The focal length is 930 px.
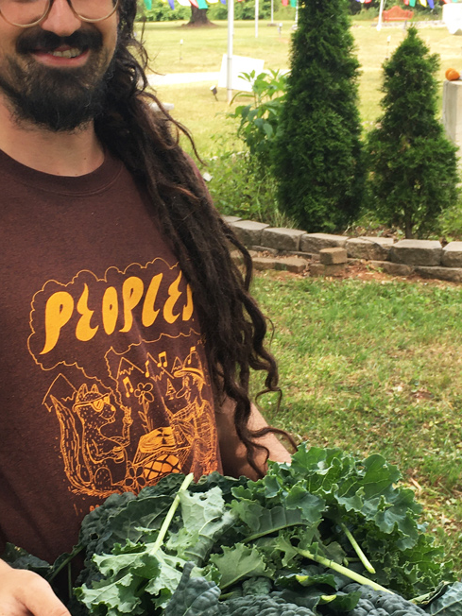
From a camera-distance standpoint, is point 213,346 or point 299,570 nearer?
point 299,570

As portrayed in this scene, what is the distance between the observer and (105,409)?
4.98 ft

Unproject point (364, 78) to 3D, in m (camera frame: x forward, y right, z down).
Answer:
(23.01, 3.22, -5.55)

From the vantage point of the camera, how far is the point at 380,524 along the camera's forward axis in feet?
4.00

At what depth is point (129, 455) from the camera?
5.07 feet

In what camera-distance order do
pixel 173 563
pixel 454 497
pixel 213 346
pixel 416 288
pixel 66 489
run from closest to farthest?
1. pixel 173 563
2. pixel 66 489
3. pixel 213 346
4. pixel 454 497
5. pixel 416 288

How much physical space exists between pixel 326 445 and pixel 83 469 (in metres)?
3.16

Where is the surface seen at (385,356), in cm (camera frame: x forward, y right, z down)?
(576, 95, 30)

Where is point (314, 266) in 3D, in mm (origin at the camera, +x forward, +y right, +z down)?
(7569, 666, -327)

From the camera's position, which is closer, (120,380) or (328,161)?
(120,380)

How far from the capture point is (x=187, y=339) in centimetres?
170

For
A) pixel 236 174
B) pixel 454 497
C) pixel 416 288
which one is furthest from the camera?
pixel 236 174

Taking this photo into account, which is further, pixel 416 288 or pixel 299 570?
pixel 416 288

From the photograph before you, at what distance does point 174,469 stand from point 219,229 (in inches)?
19.3

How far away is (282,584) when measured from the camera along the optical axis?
1.14 metres

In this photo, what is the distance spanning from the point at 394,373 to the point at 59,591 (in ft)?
14.0

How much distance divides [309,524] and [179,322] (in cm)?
59

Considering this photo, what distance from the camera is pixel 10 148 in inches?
61.8

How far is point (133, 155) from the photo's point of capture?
1762mm

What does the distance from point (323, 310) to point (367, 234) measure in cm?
187

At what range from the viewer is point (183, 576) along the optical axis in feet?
3.49

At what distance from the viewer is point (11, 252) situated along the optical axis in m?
1.48

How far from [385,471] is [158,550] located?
330 mm
